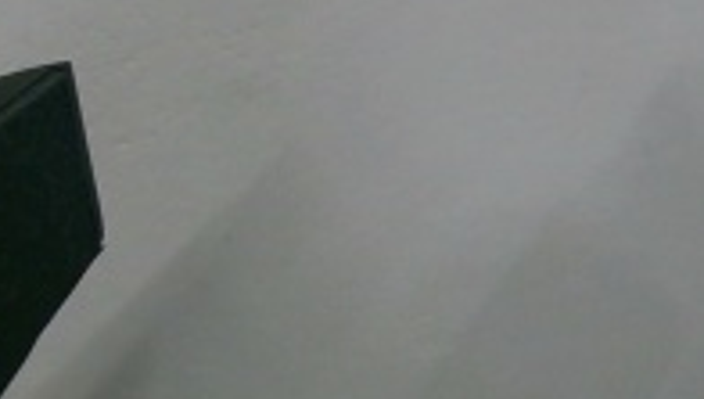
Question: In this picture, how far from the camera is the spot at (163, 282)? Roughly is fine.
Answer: The camera is 12 cm from the spot at (163, 282).

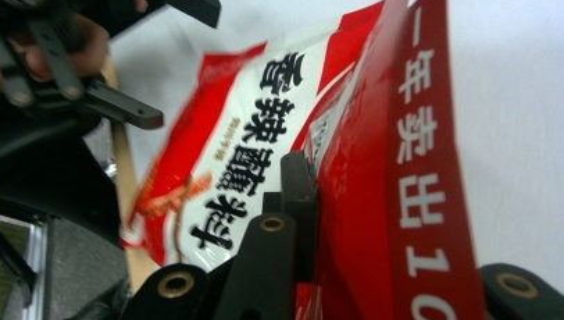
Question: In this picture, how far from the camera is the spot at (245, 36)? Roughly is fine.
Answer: The camera is 24 cm from the spot at (245, 36).

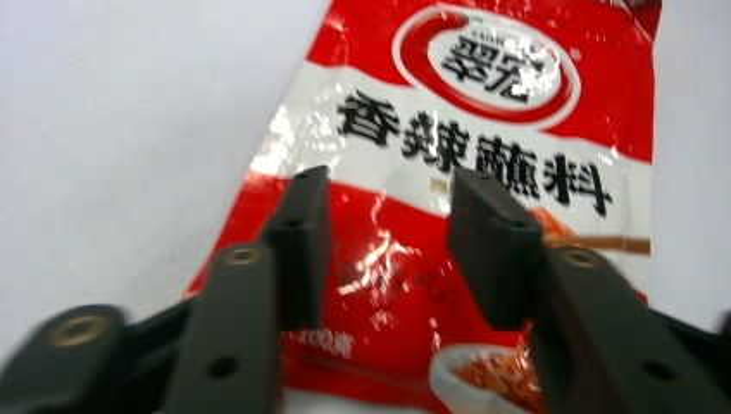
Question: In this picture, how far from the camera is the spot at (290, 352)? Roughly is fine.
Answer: The camera is 10 cm from the spot at (290, 352).

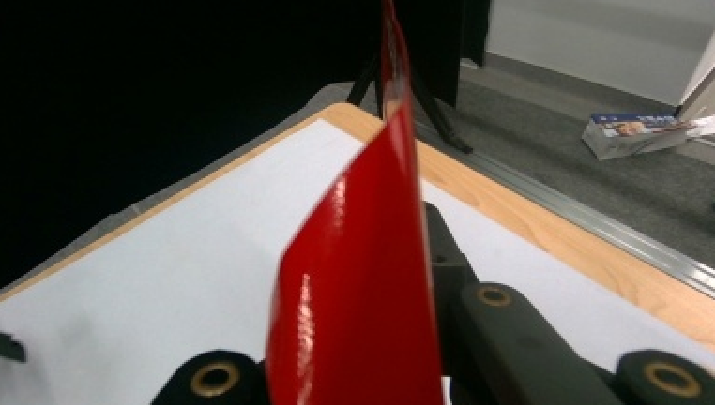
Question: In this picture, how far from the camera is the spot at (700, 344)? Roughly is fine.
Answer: The camera is 30 cm from the spot at (700, 344).

